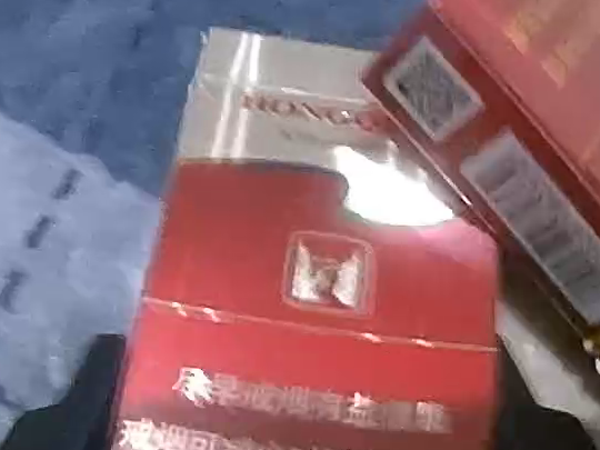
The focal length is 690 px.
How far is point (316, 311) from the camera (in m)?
0.09
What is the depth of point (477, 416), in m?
0.09
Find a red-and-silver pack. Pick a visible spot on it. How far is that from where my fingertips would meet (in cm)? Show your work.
Where the fingertips would meet: pixel (292, 365), depth: about 13.1 cm
Red-and-silver pack: pixel (311, 321), depth: about 9.4 cm
Forward = object depth - fingertip depth = 9.4 - 13.1 = -3.7 cm
Right of the fingertips: about 0.3 cm
Down from the fingertips: about -1.6 cm
Distance = sqrt(forward^2 + right^2 + down^2) = sqrt((-3.7)^2 + 0.3^2 + (-1.6)^2) = 4.0 cm
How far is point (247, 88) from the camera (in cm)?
11.2
